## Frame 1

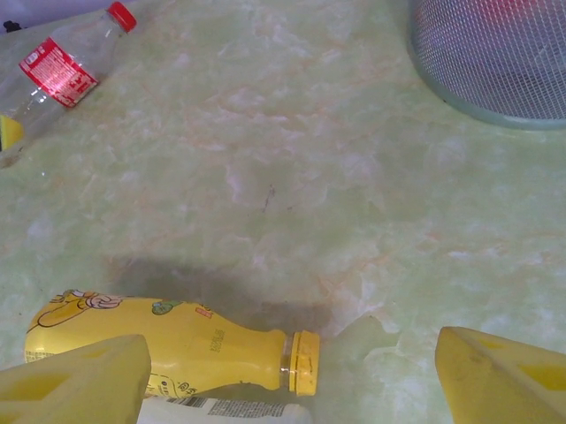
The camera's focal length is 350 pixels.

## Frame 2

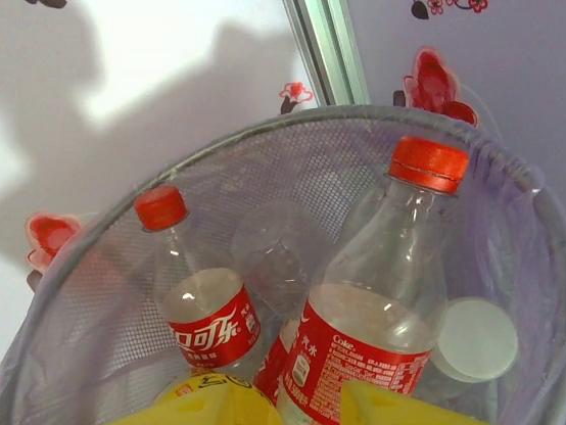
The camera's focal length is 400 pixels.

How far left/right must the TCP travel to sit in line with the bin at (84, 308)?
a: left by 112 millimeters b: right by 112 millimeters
a

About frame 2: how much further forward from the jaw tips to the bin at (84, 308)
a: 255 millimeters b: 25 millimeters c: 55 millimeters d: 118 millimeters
d

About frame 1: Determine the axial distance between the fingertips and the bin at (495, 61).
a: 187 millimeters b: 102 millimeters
a

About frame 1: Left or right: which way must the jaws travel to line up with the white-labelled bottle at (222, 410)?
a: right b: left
b

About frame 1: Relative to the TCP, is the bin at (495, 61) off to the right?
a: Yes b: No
a

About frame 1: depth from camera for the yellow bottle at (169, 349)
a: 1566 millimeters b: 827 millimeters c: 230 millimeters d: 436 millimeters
c

